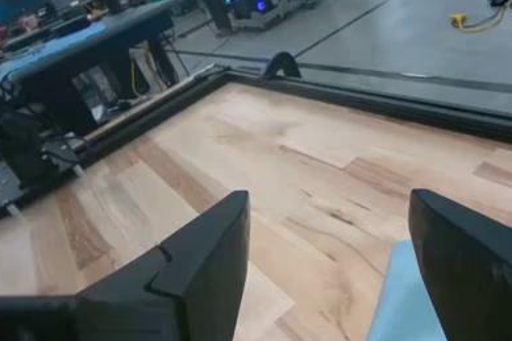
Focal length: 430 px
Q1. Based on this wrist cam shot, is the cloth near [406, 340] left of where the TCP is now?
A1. No

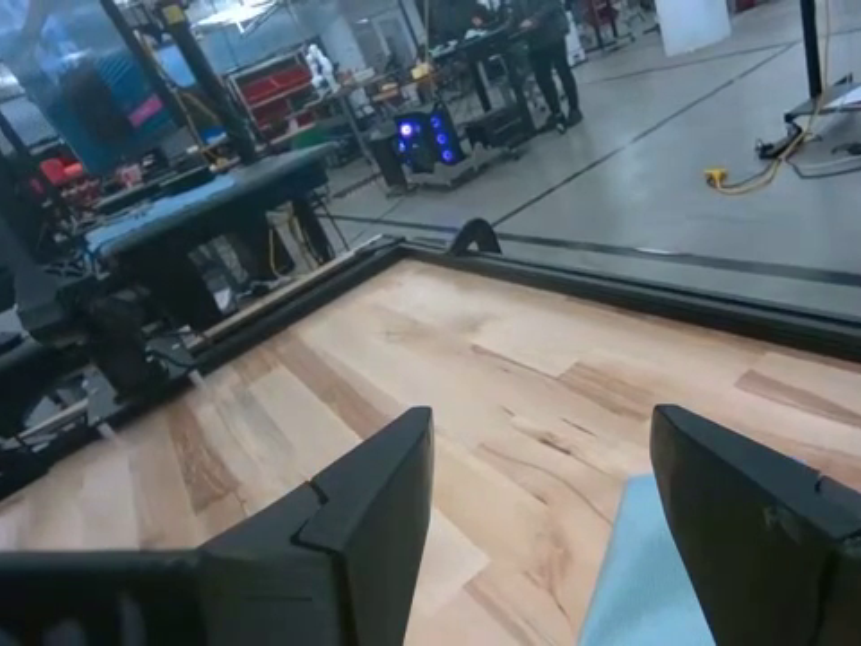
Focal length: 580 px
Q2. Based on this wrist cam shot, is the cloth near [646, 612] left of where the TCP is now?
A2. No

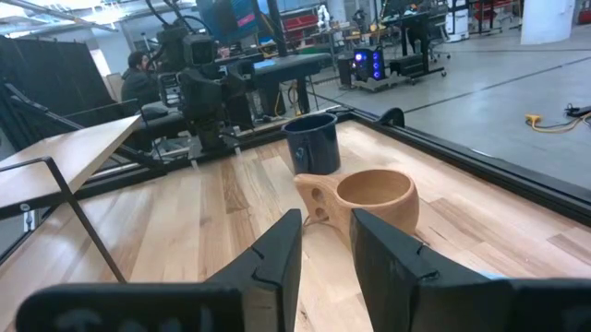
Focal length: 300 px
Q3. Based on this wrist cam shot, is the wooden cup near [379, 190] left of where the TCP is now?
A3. No

